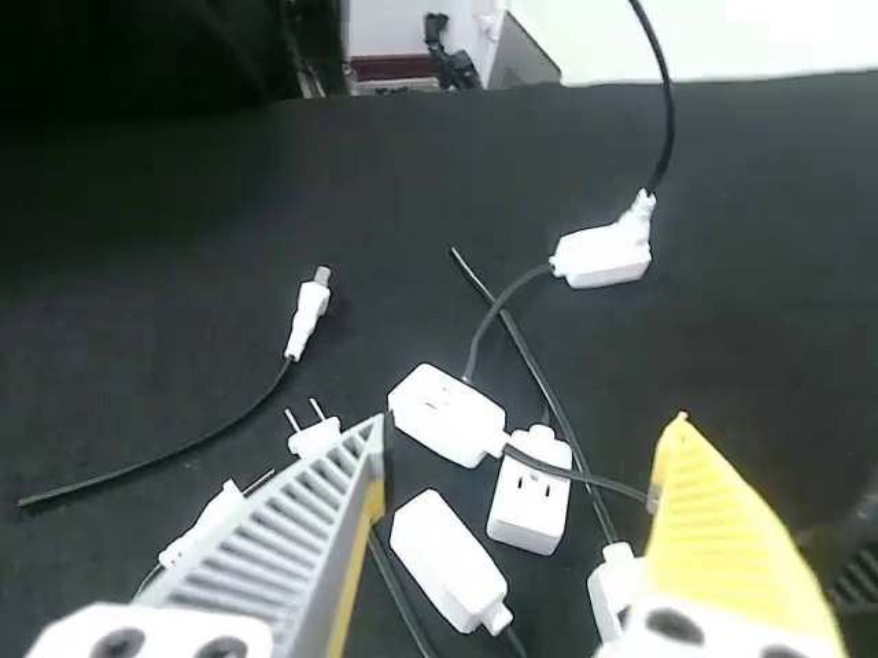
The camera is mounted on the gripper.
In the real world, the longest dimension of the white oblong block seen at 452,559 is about 56 mm.
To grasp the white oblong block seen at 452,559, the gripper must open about 29 mm.
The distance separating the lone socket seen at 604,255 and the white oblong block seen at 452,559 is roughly 196 mm.
